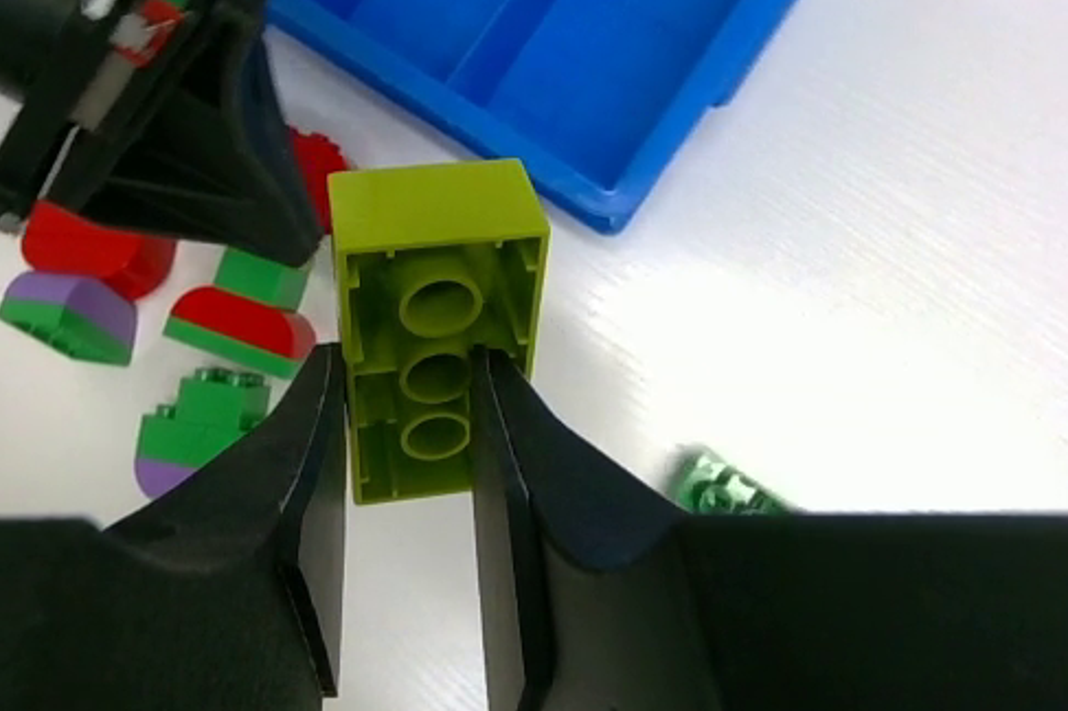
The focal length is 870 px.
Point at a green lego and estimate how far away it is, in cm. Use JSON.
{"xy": [444, 242], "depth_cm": 12.4}
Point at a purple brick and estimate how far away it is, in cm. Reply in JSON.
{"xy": [84, 297], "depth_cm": 38.5}
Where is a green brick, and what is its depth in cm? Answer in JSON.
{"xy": [259, 279], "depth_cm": 38.6}
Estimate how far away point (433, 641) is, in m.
0.377
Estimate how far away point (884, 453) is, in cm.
35.0
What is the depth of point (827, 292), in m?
0.364
